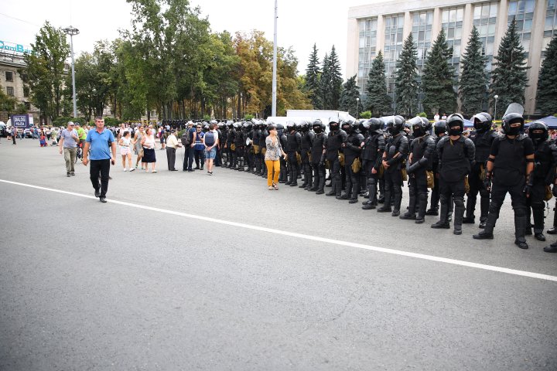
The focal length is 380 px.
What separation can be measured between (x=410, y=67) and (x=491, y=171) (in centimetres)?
6058

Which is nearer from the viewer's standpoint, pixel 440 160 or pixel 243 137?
pixel 440 160

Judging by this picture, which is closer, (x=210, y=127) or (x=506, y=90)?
(x=210, y=127)

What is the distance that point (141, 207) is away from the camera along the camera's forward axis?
27.9ft

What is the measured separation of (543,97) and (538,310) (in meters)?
62.0

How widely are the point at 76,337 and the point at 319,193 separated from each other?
831 centimetres

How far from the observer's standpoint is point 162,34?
48.0 meters

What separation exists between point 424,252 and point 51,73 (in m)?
71.7

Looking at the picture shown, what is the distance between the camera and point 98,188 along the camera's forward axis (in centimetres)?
940

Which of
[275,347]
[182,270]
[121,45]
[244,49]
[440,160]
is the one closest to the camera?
[275,347]

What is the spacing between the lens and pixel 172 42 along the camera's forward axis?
159 feet

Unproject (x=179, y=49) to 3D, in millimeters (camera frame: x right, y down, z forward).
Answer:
(-12515, -17093, 47219)

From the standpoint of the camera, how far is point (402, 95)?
204ft

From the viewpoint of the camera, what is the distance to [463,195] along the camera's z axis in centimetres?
689

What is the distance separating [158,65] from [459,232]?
4775cm

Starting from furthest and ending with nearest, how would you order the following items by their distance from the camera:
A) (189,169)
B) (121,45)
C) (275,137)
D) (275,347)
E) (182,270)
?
(121,45) > (189,169) > (275,137) > (182,270) > (275,347)

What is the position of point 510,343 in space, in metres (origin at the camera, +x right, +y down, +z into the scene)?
(1.97, 1.34, 3.18)

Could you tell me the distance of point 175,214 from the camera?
788cm

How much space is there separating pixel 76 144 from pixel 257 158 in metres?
6.81

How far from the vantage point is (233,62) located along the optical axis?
5472cm

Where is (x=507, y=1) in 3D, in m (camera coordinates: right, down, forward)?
(36.78, -29.56, 60.34)

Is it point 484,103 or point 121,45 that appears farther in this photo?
point 484,103

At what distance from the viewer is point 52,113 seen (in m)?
64.9
